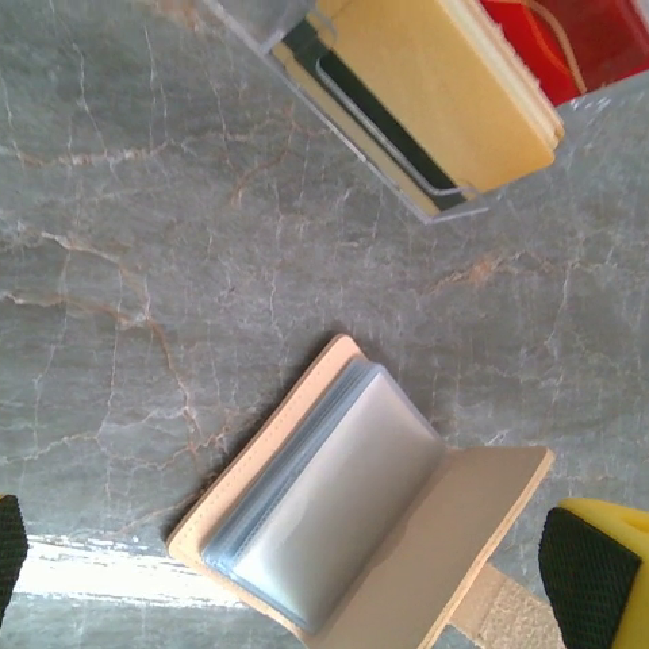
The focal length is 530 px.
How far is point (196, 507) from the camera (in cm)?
19.1
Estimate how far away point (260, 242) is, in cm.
19.5
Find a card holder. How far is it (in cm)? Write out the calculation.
Pixel: (304, 527)
Opposite edges: (255, 596), (402, 392)
Size in the image = √((402 - 255)² + (596 - 392)²) = 251 px
Actual size ≈ 9.8 cm
Distance from the camera = focal length × actual size / size in the image = 530 × 9.8 / 251 = 20.7 cm
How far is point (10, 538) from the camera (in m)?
0.090
